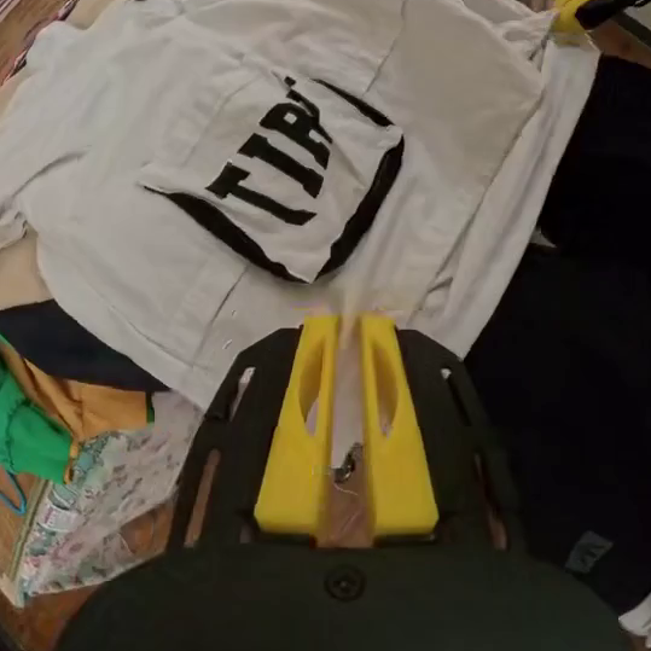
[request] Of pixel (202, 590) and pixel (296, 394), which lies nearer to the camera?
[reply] Pixel (202, 590).
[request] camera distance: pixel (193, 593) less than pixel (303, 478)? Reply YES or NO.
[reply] YES.
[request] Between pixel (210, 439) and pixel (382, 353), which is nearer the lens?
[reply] Pixel (210, 439).
